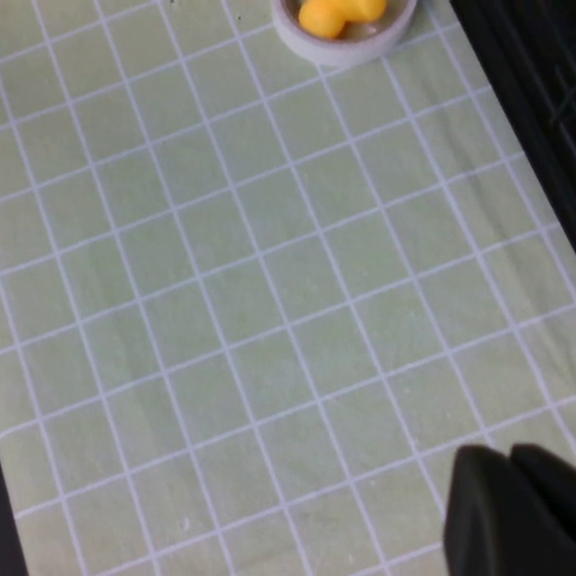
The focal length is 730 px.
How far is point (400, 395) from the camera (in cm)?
42.5
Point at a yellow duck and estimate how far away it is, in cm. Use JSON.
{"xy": [324, 18], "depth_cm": 45.5}
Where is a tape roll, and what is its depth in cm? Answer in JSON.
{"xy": [345, 53], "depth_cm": 45.4}
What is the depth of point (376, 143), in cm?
45.9
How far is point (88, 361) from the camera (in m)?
0.445
